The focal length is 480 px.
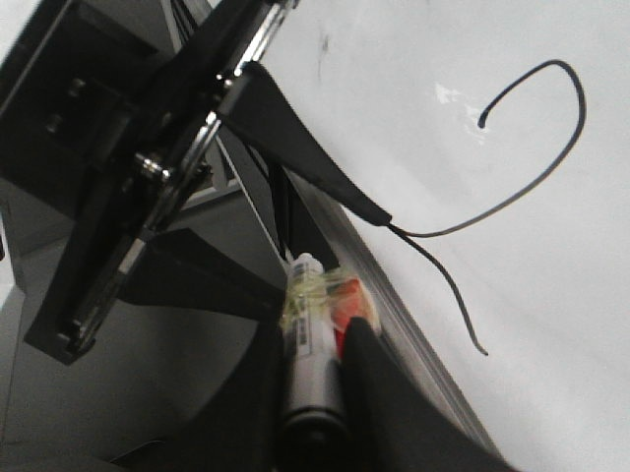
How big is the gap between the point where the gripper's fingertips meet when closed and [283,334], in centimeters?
1.9

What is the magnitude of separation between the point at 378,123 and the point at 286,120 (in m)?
0.132

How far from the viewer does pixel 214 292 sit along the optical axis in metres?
0.163

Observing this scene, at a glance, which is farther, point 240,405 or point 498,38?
point 498,38

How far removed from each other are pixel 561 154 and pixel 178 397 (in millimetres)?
1059

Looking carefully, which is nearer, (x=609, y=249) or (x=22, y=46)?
(x=22, y=46)

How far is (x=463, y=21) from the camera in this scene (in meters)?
0.250

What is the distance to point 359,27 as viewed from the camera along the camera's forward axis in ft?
0.972

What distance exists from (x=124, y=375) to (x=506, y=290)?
109.6 centimetres

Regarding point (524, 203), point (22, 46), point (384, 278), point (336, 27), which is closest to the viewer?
point (22, 46)

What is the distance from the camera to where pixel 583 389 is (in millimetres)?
197

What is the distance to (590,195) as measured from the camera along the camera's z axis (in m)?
0.203

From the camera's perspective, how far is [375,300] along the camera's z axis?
10.45 inches

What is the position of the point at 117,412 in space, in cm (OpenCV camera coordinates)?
(-44.4, 41.3, 107.3)

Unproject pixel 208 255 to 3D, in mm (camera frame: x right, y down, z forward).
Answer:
(-38, 10, 166)

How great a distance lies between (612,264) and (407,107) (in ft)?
0.422

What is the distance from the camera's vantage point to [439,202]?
0.818ft

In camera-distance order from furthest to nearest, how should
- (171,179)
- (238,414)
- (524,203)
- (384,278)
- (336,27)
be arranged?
(336,27) > (384,278) > (524,203) > (171,179) > (238,414)

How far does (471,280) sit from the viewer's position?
0.766 feet

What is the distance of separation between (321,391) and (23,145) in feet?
0.388

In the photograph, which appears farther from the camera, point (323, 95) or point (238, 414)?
point (323, 95)

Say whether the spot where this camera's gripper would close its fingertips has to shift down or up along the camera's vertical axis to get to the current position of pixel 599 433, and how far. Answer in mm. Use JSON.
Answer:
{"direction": "down", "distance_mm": 50}

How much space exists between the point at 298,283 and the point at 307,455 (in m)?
0.069

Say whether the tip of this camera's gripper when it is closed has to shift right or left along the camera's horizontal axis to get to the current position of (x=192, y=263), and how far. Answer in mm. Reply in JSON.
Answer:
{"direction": "left", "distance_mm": 42}

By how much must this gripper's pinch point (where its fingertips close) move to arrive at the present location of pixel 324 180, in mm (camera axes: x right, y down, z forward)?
(1, -47, 45)

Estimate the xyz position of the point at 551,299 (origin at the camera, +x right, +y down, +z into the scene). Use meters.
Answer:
(0.100, 0.032, 0.209)

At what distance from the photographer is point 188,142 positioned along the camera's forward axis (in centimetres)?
16.9
